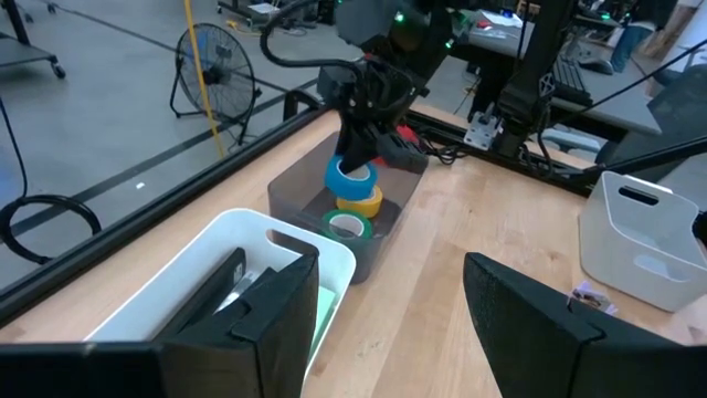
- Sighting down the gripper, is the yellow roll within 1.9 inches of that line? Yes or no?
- No
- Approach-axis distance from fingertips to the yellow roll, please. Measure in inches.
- 13.5 inches
